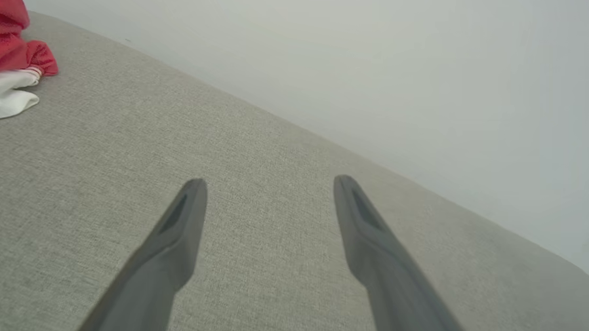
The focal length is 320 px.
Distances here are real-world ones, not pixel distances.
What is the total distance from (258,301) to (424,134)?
0.529 metres

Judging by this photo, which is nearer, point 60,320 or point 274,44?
point 60,320

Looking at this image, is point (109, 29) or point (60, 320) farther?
point (109, 29)

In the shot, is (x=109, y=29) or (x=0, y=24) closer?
(x=0, y=24)

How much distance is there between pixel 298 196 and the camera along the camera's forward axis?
12.88 inches

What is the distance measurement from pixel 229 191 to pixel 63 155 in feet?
0.431

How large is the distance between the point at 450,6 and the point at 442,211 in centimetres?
32.9

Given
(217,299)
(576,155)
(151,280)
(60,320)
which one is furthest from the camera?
(576,155)

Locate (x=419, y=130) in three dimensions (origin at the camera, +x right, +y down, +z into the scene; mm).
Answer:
(247, -70, 636)

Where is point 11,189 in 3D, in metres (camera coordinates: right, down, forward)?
(-0.186, 0.016, 0.200)

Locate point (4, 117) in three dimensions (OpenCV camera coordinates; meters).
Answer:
(-0.227, -0.038, 0.237)

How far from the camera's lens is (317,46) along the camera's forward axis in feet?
1.845

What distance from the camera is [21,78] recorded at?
0.832 feet

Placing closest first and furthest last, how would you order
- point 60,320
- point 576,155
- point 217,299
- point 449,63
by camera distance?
point 60,320
point 217,299
point 449,63
point 576,155

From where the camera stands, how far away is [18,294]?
0.164 metres

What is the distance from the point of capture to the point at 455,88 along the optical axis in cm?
58.8

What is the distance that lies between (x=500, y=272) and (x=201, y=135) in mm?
401

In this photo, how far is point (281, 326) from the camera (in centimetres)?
21.8

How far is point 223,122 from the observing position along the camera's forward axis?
372 millimetres

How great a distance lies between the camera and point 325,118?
2.087 ft

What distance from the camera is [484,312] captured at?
0.327 metres

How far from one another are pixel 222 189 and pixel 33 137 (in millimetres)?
150

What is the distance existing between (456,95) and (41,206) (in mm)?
628
